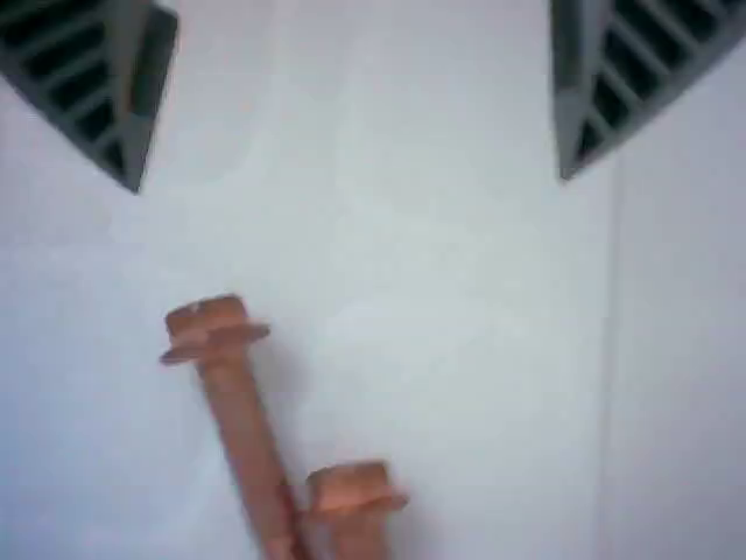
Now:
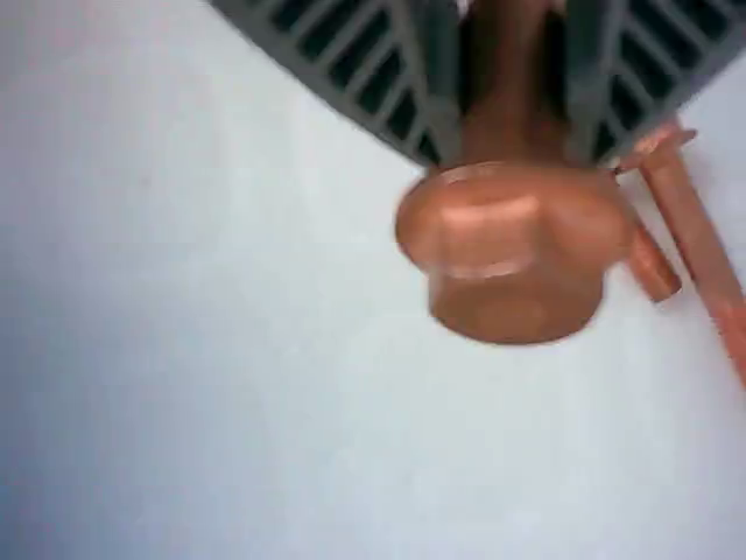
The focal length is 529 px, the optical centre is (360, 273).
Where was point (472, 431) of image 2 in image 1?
[582, 346]
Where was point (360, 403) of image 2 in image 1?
[464, 280]
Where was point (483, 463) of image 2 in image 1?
[580, 386]
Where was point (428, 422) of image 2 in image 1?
[534, 324]
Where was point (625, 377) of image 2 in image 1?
out of view
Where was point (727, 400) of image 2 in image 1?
out of view
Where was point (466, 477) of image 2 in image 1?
[556, 397]
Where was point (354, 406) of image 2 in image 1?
[456, 282]
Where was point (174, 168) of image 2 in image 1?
out of view
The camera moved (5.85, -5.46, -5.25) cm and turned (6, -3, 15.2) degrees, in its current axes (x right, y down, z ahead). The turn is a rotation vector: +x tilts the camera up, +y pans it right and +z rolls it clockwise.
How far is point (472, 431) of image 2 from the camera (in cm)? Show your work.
In image 1: (582, 346)
Lens distortion: small
Without the rotation = (582, 346) rotated by (-6, 3, -15.2) degrees = (638, 338)
Shift in x = 638 - 472 = 166 px
Pixels from centre = 638 - 360 = 278 px
Depth = (focal length * move right - pixels from centre * move ahead) / shift = (529 * 5.85 - 278 * (-5.25)) / 166 = (3094.65 - (-1459.5)) / 166 = 4554.15 / 166 = 27.4 cm
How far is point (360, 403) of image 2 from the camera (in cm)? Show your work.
In image 1: (464, 280)
Lens distortion: small
Without the rotation = (464, 280) rotated by (-6, 3, -15.2) degrees = (499, 304)
Shift in x = 499 - 360 = 139 px
Pixels from centre = 499 - 360 = 139 px
Depth = (focal length * move right - pixels from centre * move ahead) / shift = (529 * 5.85 - 139 * (-5.25)) / 139 = (3094.65 - (-729.75)) / 139 = 3824.4 / 139 = 27.5 cm
